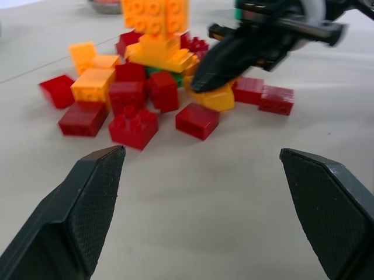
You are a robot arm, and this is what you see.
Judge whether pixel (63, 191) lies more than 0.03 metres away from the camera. Yes.
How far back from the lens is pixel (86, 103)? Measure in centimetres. That's 23.0 centimetres.
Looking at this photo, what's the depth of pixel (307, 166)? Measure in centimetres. 8.3 centimetres or so.
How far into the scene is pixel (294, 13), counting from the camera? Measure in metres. Close to 0.171 metres.
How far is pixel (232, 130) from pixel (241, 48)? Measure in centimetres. Estimated: 7.4 centimetres.
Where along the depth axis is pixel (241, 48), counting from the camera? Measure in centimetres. Around 18.7 centimetres.
